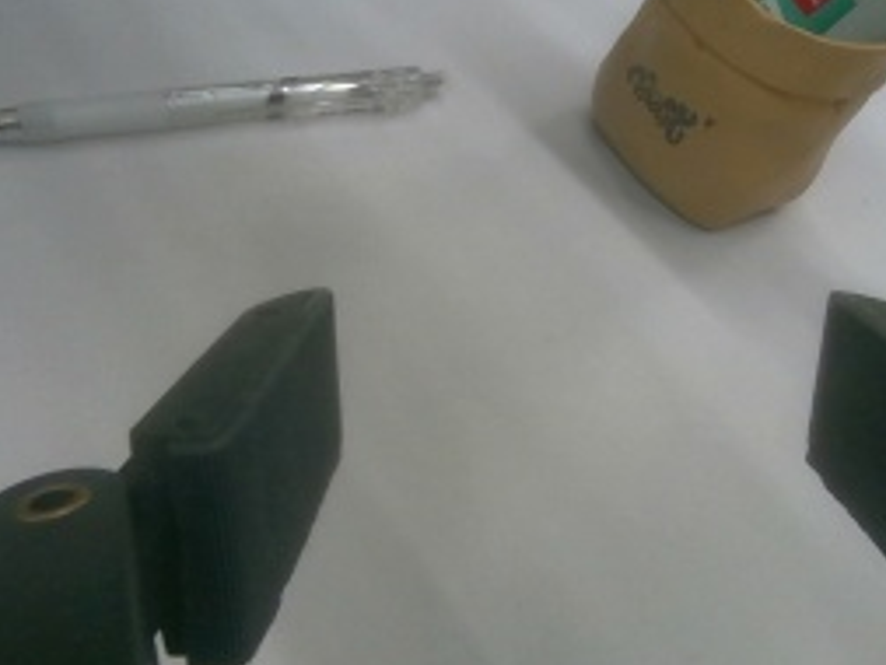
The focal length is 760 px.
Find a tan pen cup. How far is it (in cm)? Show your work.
Position in the image: (733, 92)
Edge pixels: (643, 4), (830, 139)
Apparent size = sqrt((830 - 643)**2 + (139 - 4)**2) = 231 px
Real size ~ 7.4 cm
Depth = focal length * real size / apparent size = 760 * 7.4 / 231 = 24.3 cm
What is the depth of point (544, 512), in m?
0.18
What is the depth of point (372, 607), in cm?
15.9
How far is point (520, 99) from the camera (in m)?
0.29
